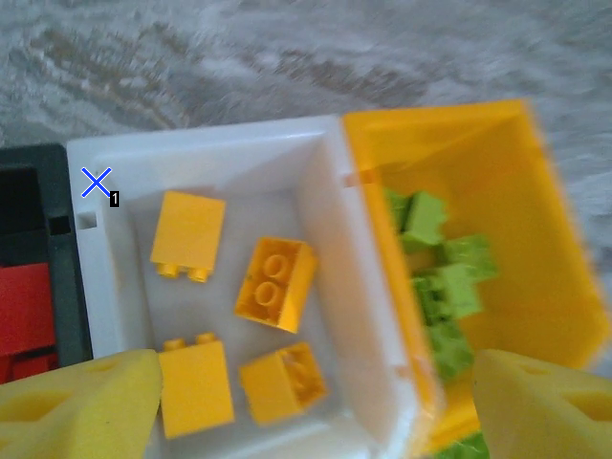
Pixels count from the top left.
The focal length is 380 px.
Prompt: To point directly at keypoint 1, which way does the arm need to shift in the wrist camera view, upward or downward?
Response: up

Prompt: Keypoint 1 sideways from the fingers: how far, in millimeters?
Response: 88 mm to the left

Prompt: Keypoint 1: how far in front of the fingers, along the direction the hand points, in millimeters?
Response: about 73 mm

